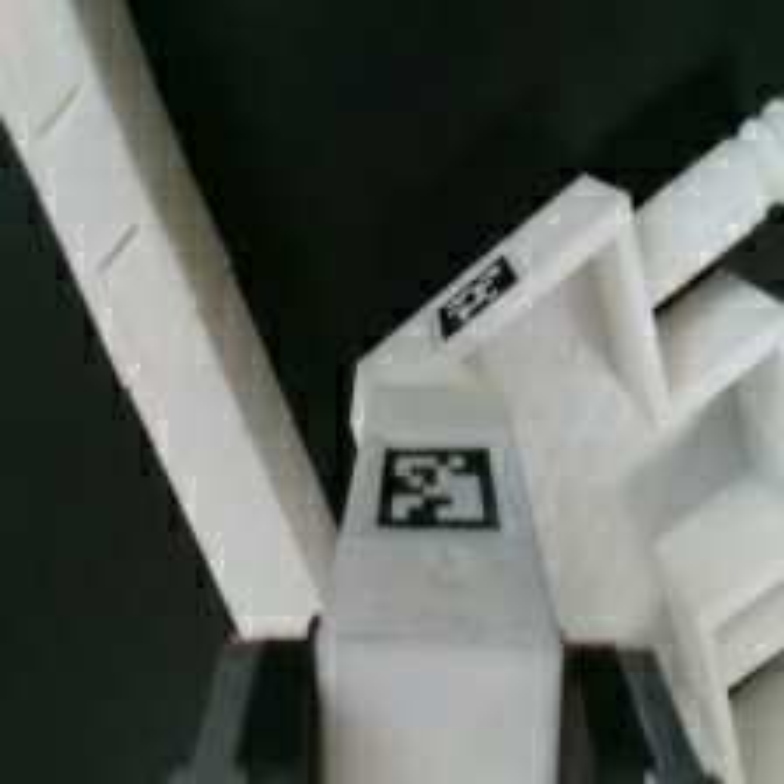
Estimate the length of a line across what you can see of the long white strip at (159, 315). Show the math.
True span ≈ 3.5 cm
Edges: (102, 339), (234, 284)
Apparent span = √((234 − 102)² + (339 − 284)²) = 143 px
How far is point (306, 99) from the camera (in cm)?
15.1
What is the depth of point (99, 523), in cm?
17.1
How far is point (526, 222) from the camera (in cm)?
15.7
